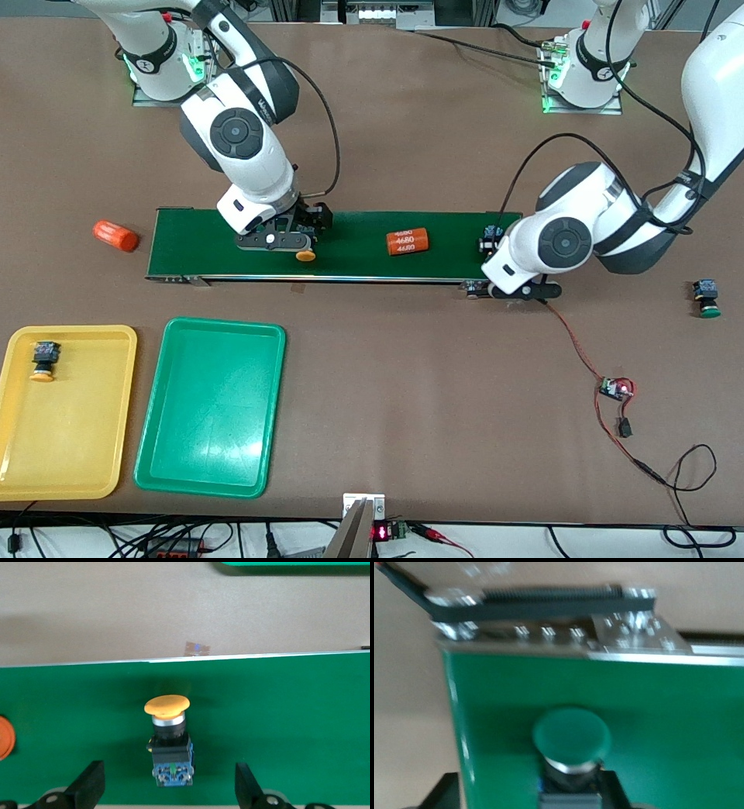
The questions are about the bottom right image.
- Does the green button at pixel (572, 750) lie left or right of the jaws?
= right
